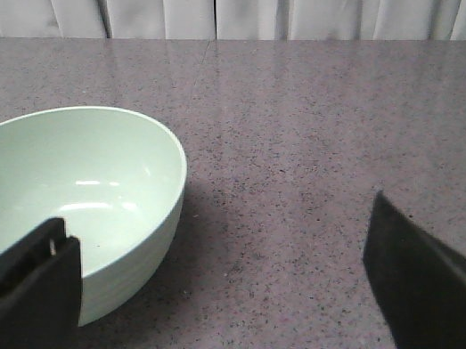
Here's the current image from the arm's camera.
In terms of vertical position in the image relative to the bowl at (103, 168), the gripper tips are further down.
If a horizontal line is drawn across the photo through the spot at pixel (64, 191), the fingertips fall below it.
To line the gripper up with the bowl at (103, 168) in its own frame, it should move 0.106 meters to the left and 0.112 meters down.
